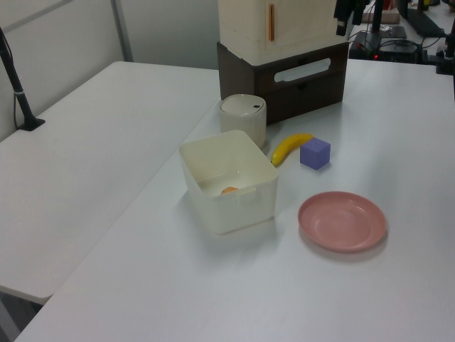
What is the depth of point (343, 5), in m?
0.98
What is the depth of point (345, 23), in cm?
101.9
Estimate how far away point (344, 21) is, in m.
1.01
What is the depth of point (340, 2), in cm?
98.5
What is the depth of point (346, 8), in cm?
98.1
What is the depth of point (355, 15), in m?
1.09
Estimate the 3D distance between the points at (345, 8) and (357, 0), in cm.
4.9
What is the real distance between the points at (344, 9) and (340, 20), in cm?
3.3
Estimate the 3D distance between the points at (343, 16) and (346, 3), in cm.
2.9
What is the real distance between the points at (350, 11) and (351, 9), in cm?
0.4
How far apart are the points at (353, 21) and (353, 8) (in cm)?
10.1
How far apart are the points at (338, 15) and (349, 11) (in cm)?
3.1
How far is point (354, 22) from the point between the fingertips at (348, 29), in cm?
4.3
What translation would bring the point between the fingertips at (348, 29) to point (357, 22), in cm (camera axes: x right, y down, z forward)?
2.9, -2.5, 2.1
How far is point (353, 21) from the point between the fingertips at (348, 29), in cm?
4.4
